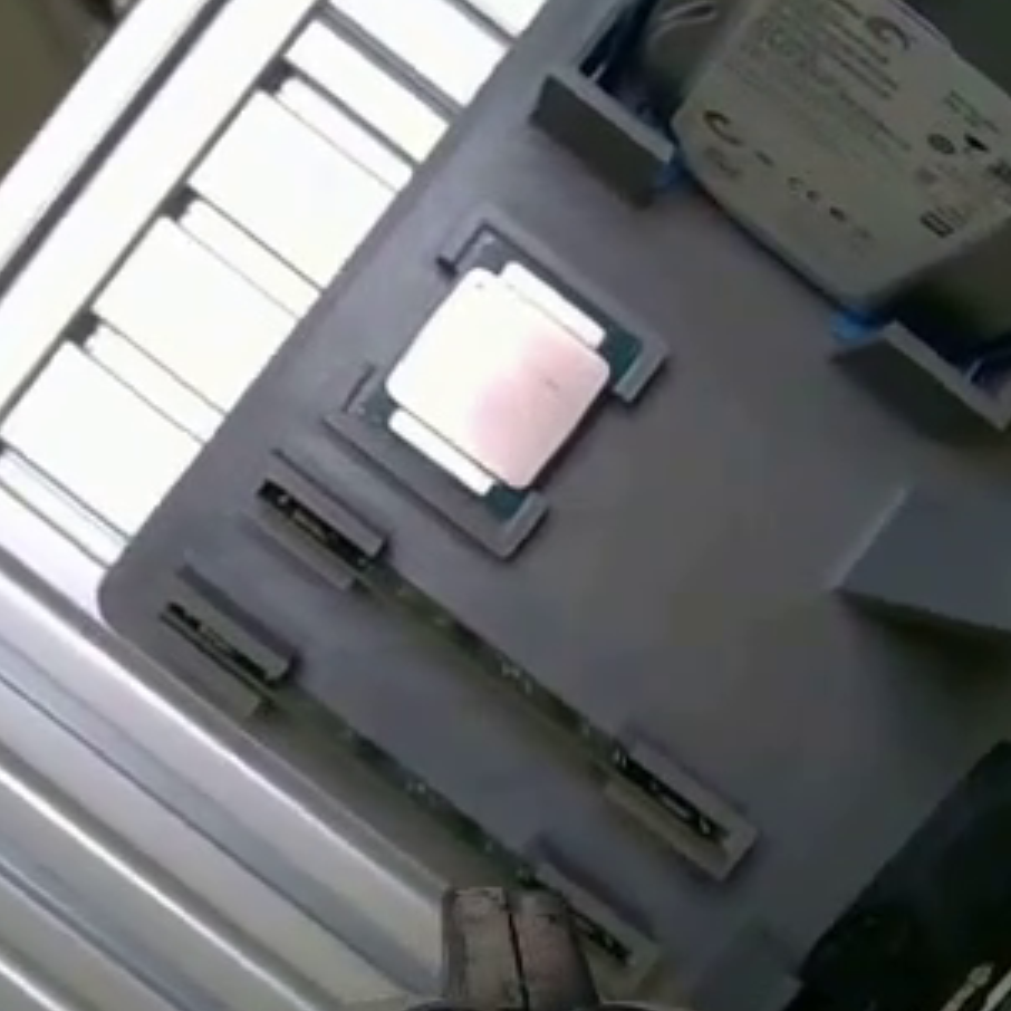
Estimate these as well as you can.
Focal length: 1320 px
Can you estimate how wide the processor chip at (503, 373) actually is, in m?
I'd estimate 0.041 m.
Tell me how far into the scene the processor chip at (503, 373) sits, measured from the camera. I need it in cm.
30.9 cm, roughly.
